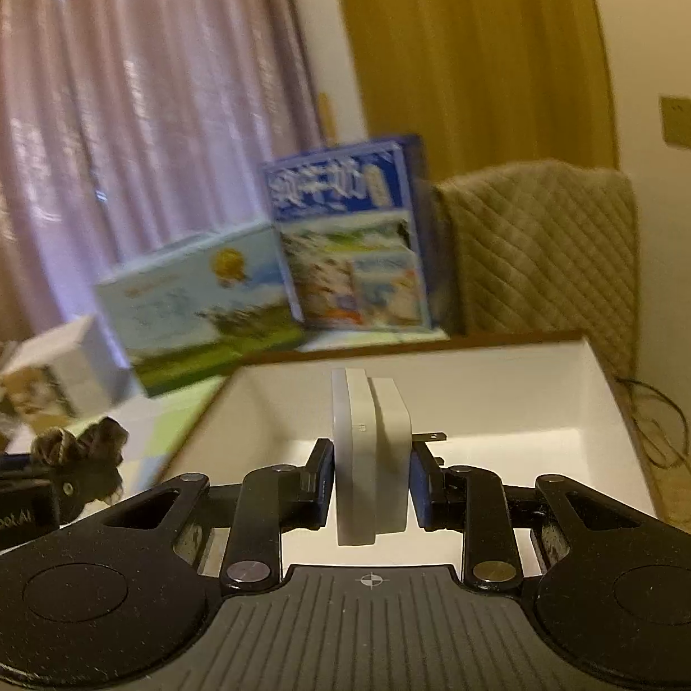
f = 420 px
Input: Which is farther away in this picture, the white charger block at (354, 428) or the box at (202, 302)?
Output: box
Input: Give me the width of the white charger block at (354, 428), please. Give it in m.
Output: 0.012
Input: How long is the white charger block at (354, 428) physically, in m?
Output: 0.061
